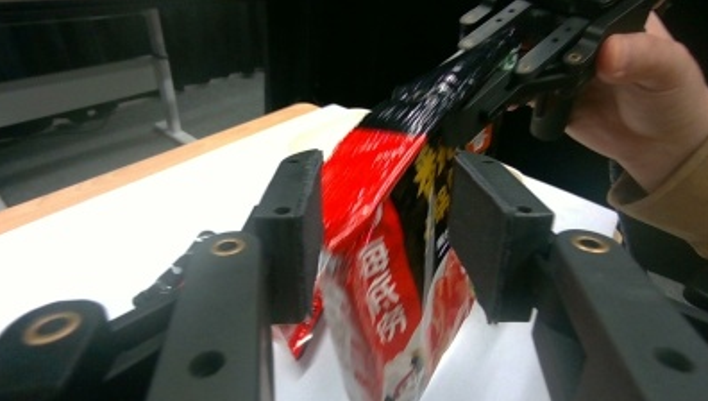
closer: pixel (660, 165) or pixel (186, 149): pixel (660, 165)
pixel (265, 31) depth: 146.8 centimeters
pixel (43, 217) distance from viewpoint: 42.8 centimeters
